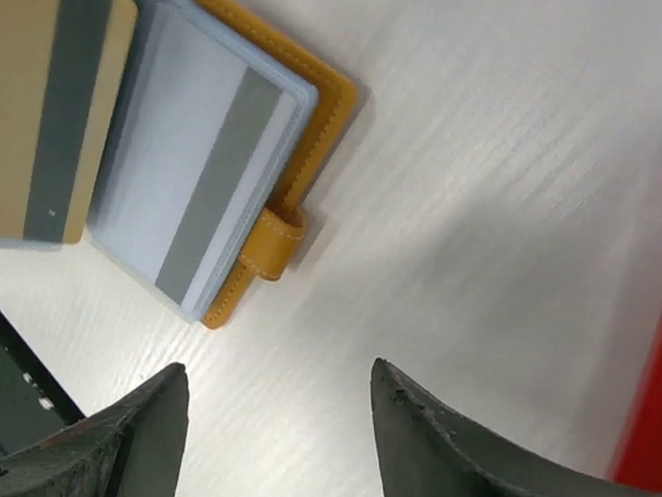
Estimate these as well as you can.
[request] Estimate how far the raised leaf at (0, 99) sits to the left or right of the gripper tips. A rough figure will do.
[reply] 8 cm left.
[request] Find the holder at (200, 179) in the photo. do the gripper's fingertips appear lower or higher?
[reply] Lower.
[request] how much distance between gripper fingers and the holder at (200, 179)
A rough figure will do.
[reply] 7 cm.
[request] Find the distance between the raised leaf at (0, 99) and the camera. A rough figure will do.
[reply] Around 15 cm.
